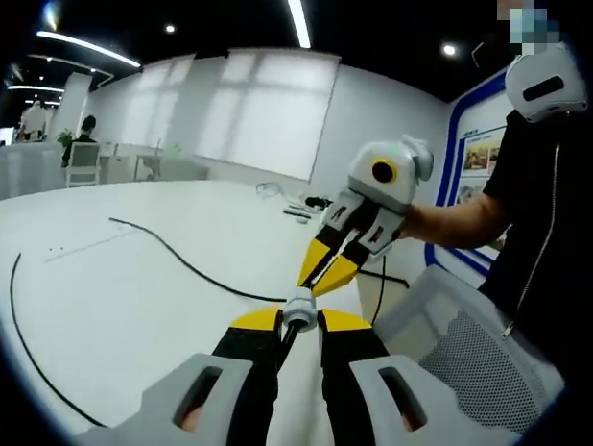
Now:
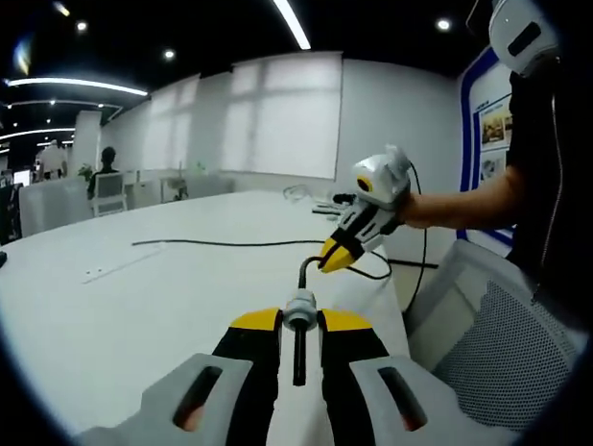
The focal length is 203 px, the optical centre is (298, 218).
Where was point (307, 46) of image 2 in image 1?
[307, 45]
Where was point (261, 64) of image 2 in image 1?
[256, 55]
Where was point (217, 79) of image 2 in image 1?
[210, 62]
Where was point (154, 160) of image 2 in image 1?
[134, 135]
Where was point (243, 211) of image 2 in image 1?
[213, 202]
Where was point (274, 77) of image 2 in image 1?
[268, 70]
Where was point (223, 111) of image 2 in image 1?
[210, 95]
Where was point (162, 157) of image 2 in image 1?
[142, 133]
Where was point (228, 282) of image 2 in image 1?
[192, 277]
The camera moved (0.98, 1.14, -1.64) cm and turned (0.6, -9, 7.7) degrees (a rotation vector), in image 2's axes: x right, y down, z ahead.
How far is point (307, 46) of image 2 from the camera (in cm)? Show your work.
In image 1: (307, 45)
Lens distortion: too large to triangulate
Depth by eye ≈ 191.2 cm
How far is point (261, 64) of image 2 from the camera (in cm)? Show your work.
In image 1: (256, 55)
Lens distortion: too large to triangulate
Depth by eye ≈ 242.1 cm
